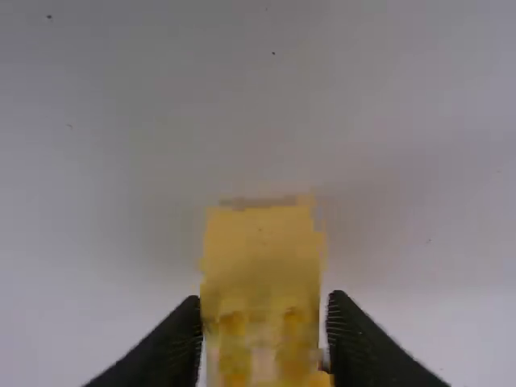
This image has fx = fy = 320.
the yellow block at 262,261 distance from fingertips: 2.1 cm
